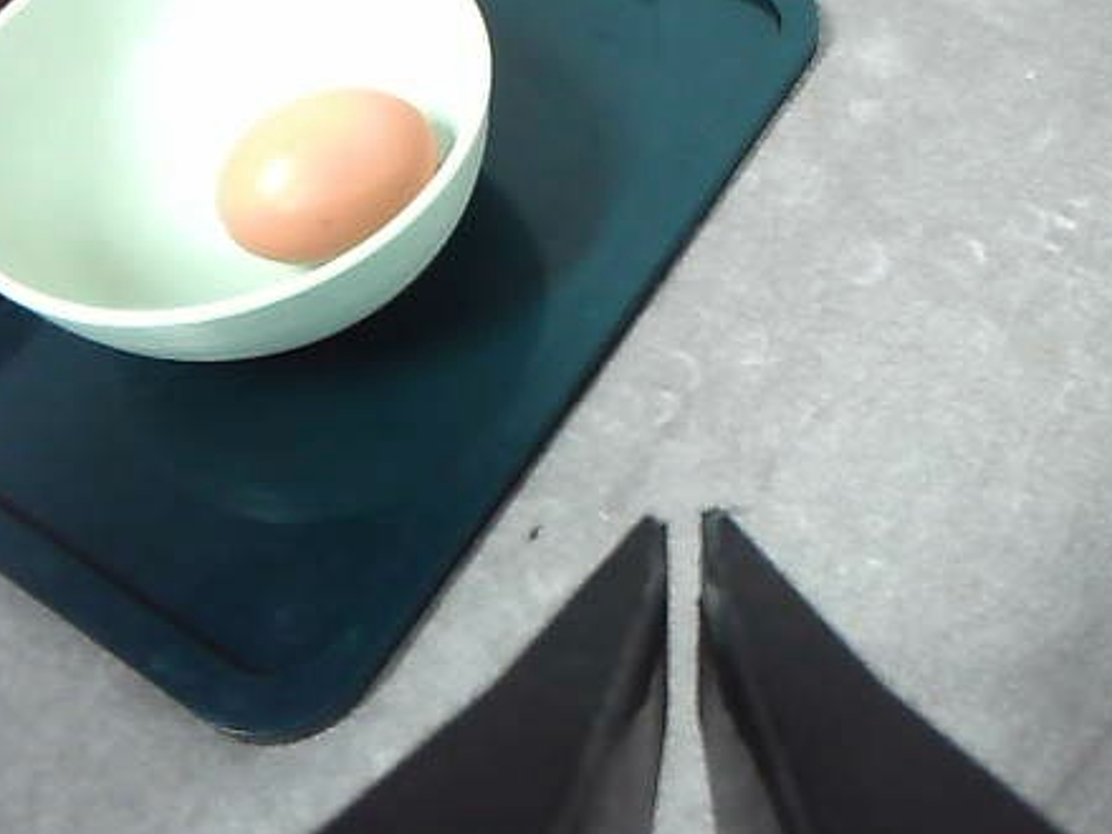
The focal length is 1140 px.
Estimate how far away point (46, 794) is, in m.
0.252
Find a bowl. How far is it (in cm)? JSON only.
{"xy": [89, 117], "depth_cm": 30.2}
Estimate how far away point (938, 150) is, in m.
0.340
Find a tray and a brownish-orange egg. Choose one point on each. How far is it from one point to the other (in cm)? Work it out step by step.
Tray: pixel (246, 526), depth ~ 28.0 cm
Brownish-orange egg: pixel (332, 165), depth ~ 28.8 cm
Gap across the image ~ 9.1 cm
Depth gap = 28.8 - 28.0 = 0.8 cm
Distance = sqrt(gap across the image**2 + depth gap**2) = sqrt(9.1**2 + 0.8**2) = 9.1 cm
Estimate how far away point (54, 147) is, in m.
0.292
